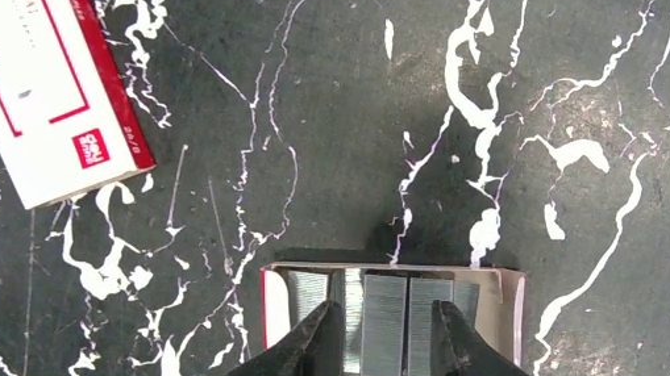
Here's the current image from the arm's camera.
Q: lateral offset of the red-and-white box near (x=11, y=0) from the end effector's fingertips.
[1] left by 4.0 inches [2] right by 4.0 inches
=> [1] left by 4.0 inches
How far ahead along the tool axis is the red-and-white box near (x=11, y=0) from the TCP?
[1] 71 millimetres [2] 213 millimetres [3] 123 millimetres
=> [1] 71 millimetres
